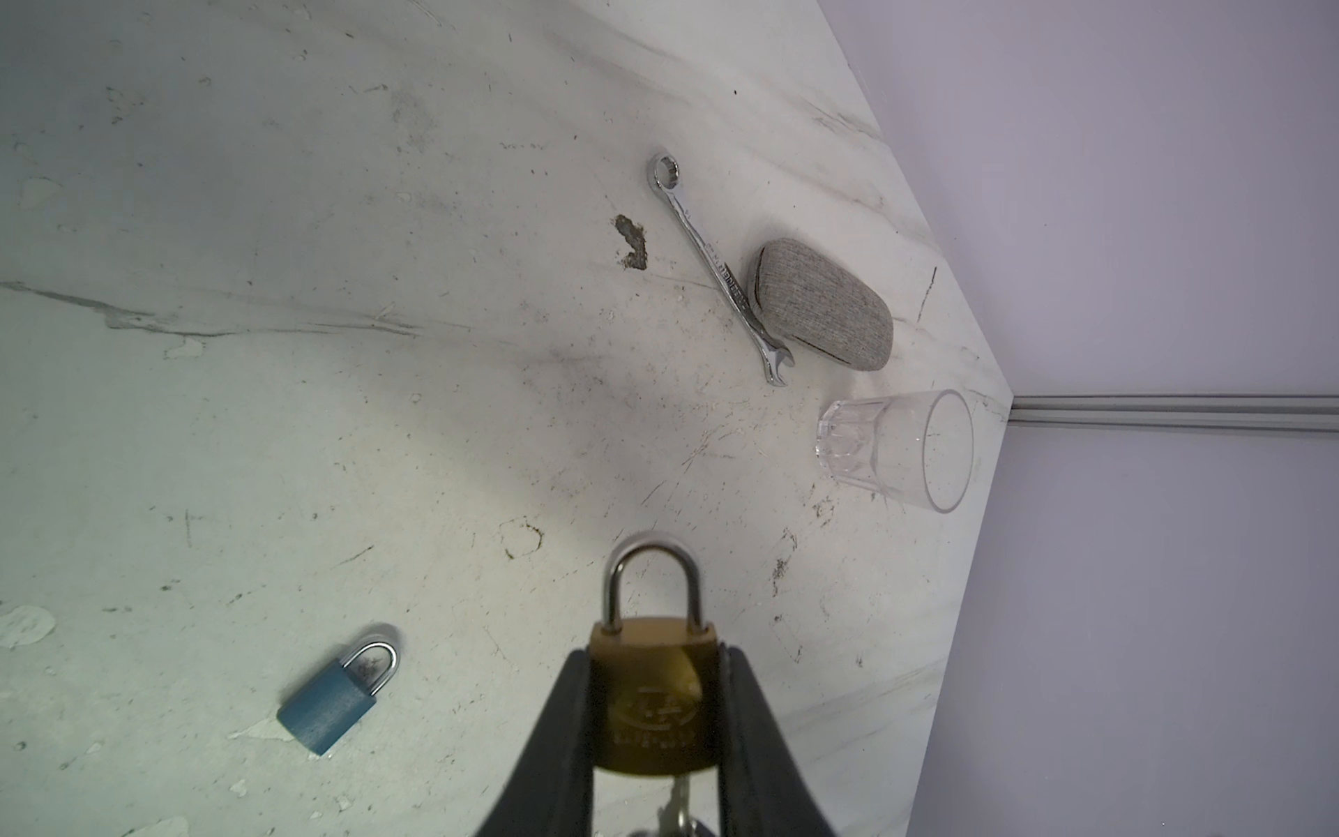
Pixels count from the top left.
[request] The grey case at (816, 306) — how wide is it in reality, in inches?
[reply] ~2.4 inches
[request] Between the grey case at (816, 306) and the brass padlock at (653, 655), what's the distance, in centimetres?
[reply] ~28.9 centimetres
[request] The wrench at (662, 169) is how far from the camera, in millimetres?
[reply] ~290 millimetres
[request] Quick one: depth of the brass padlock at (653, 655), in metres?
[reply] ~0.088 metres
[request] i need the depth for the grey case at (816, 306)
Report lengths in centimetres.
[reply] ~33.0 centimetres
